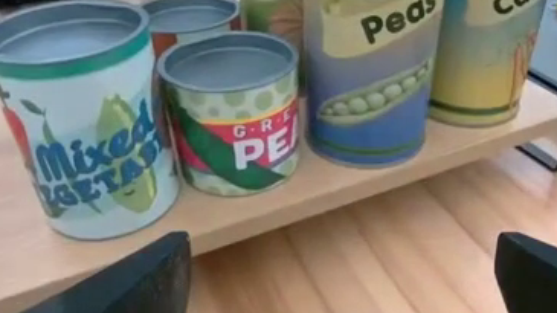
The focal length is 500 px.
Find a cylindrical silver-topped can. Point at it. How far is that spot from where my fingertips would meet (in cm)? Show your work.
Where the fingertips would meet: pixel (350, 249), depth ≈ 10.9 cm
Cylindrical silver-topped can: pixel (89, 159), depth ≈ 19.3 cm
Ahead = object depth - fingertip depth = 19.3 - 10.9 = 8.4 cm
Right of the fingertips ≈ -9.4 cm
Down from the fingertips ≈ -2.1 cm
Total distance = √(ahead² + right² + down²) = √(8.4² + (-9.4)² + (-2.1)²) = 12.8 cm
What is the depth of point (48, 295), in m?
0.203
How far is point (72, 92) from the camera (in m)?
0.175
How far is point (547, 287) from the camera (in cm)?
8.8
